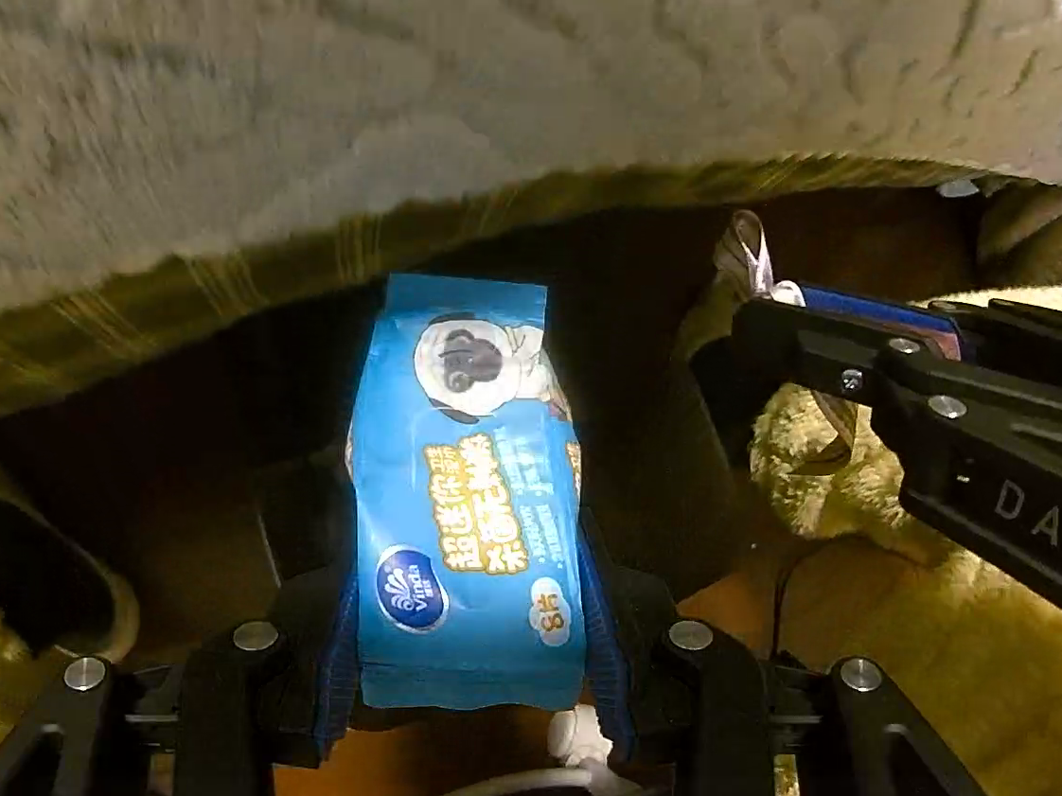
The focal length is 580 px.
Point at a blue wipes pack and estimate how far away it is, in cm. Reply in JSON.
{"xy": [470, 490], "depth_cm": 10.5}
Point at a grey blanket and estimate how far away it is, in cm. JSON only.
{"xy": [380, 8], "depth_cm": 7.3}
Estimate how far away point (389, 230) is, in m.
0.138
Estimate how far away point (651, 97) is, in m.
0.112
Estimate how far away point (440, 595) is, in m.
0.093
